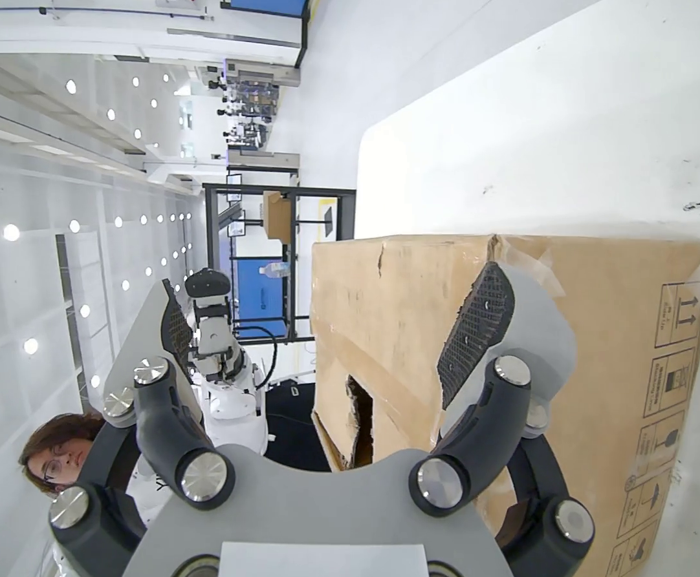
Comparing point (228, 24) and point (136, 20), the more distant object is point (228, 24).
Comparing point (464, 20) and point (354, 70), the more distant object is point (354, 70).
Comparing point (191, 44) and point (522, 19), the more distant object is point (191, 44).
The actual distance between point (354, 70) and point (522, 19) is close to 5.9 feet.
Point (292, 437) has a depth from the camera of 3.2 feet.
Measured point to point, point (464, 20) and point (292, 437) are 5.7 feet apart.
